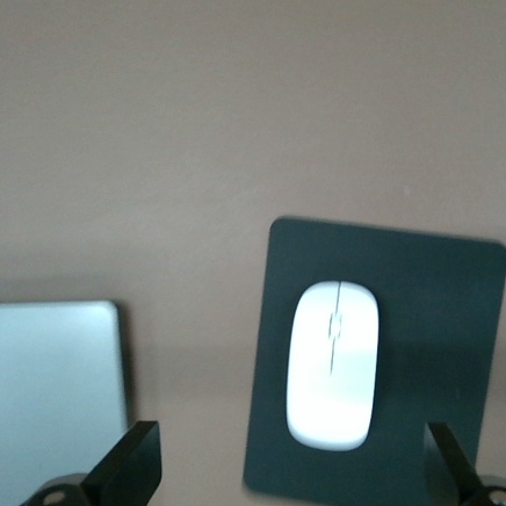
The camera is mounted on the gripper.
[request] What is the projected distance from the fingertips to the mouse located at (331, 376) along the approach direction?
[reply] about 13 cm
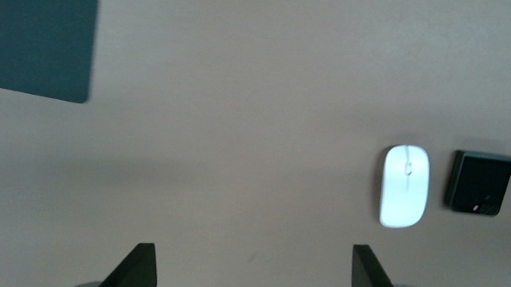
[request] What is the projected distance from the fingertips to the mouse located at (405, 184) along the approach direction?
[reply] about 25 cm
